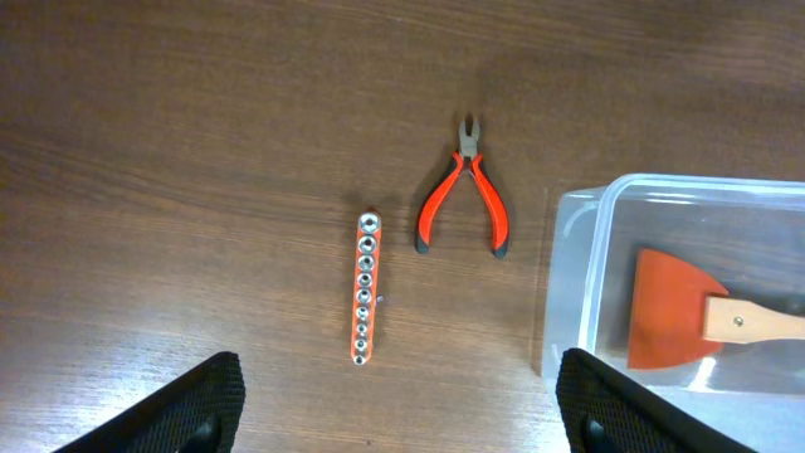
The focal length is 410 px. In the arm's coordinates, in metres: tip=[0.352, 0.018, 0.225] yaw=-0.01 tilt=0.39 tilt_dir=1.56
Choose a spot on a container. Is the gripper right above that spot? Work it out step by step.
Container: pixel (722, 222)
Going straight down, the gripper lands at: (401, 250)
Gap right in the image ≈ 0.263 m
Gap up in the image ≈ 0.027 m
Image right, in the arm's axes = (cos(yaw), sin(yaw)) = (cos(-0.01), sin(-0.01)) = (1.000, -0.010)
Image up, in the arm's axes = (-sin(yaw), cos(yaw)) = (0.010, 1.000)
Move = gap right · image right + gap up · image up = 0.263 · (1.000, -0.010) + 0.027 · (0.010, 1.000) = (0.263, 0.024) m
Target = tip + move = (0.352, 0.018) + (0.263, 0.024) = (0.615, 0.042) m
Distance to move = √(0.263² + 0.024²) = 0.264 m
Lined up (within 0.02 m)? 0.264 ≥ 0.02, so no
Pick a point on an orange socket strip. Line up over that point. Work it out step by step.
Orange socket strip: pixel (367, 249)
Going straight down, the gripper lands at: (401, 250)
Gap right in the image ≈ -0.026 m
Gap up in the image ≈ 0.003 m
Image right, in the arm's axes = (cos(yaw), sin(yaw)) = (cos(-0.01), sin(-0.01)) = (1.000, -0.010)
Image up, in the arm's axes = (-sin(yaw), cos(yaw)) = (0.010, 1.000)
Move = gap right · image right + gap up · image up = -0.026 · (1.000, -0.010) + 0.003 · (0.010, 1.000) = (-0.026, 0.003) m
Target = tip + move = (0.352, 0.018) + (-0.026, 0.003) = (0.326, 0.021) m
Distance to move = √((-0.026)² + 0.003²) = 0.026 m
Lined up to begin with (within 0.02 m)? 0.026 ≥ 0.02, so no
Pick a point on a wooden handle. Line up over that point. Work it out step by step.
Wooden handle: pixel (742, 322)
Going straight down, the gripper lands at: (401, 250)
Gap right in the image ≈ 0.268 m
Gap up in the image ≈ -0.051 m
Image right, in the arm's axes = (cos(yaw), sin(yaw)) = (cos(-0.01), sin(-0.01)) = (1.000, -0.010)
Image up, in the arm's axes = (-sin(yaw), cos(yaw)) = (0.010, 1.000)
Move = gap right · image right + gap up · image up = 0.268 · (1.000, -0.010) + (-0.051) · (0.010, 1.000) = (0.267, -0.054) m
Target = tip + move = (0.352, 0.018) + (0.267, -0.054) = (0.619, -0.036) m
Distance to move = √(0.267² + (-0.054)²) = 0.272 m
Lined up to begin with (within 0.02 m)? 0.272 ≥ 0.02, so no
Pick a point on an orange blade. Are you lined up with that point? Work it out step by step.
Orange blade: pixel (674, 285)
Going straight down, the gripper lands at: (401, 250)
Gap right in the image ≈ 0.218 m
Gap up in the image ≈ -0.024 m
Image right, in the arm's axes = (cos(yaw), sin(yaw)) = (cos(-0.01), sin(-0.01)) = (1.000, -0.010)
Image up, in the arm's axes = (-sin(yaw), cos(yaw)) = (0.010, 1.000)
Move = gap right · image right + gap up · image up = 0.218 · (1.000, -0.010) + (-0.024) · (0.010, 1.000) = (0.218, -0.026) m
Target = tip + move = (0.352, 0.018) + (0.218, -0.026) = (0.570, -0.008) m
Distance to move = √(0.218² + (-0.026)²) = 0.220 m
Lined up (within 0.02 m)? 0.220 ≥ 0.02, so no
